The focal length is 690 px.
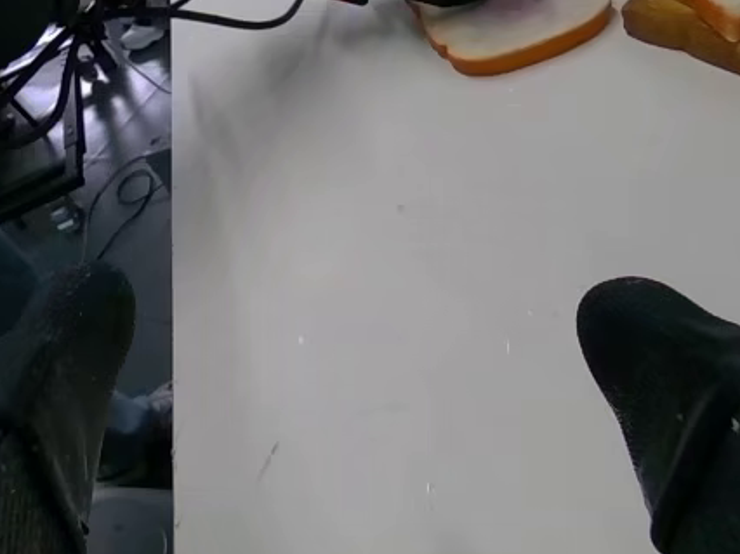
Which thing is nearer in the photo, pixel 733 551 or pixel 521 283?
pixel 733 551

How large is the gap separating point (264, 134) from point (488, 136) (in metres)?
0.136

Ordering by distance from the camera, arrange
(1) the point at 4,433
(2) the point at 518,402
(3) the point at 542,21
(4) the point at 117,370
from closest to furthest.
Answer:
(1) the point at 4,433 → (4) the point at 117,370 → (2) the point at 518,402 → (3) the point at 542,21

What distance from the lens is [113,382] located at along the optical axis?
0.305ft

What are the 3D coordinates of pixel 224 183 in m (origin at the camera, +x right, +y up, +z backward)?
(-0.085, 0.055, -0.390)

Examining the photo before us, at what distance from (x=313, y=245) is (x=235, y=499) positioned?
130 millimetres

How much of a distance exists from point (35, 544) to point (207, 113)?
0.407 metres

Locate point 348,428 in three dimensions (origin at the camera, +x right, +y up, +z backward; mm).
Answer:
(-9, -58, -265)

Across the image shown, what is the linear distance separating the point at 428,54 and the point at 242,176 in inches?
5.38

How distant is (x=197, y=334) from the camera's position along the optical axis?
319 mm

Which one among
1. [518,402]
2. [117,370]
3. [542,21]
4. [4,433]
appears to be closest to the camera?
[4,433]

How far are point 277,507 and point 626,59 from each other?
0.285m

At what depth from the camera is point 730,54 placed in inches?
13.05

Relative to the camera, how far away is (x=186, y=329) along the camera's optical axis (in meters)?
0.324

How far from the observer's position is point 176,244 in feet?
1.209

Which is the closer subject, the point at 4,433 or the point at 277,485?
the point at 4,433

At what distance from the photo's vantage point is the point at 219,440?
276 mm

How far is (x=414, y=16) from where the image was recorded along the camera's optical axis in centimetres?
45.0

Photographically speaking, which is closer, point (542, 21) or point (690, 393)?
point (690, 393)

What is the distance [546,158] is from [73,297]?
0.933 feet

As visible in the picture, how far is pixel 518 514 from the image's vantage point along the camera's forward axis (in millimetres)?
230

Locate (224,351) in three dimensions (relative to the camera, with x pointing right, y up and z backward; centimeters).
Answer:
(-6.6, -3.4, -30.7)

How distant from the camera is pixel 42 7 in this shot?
33.0 centimetres
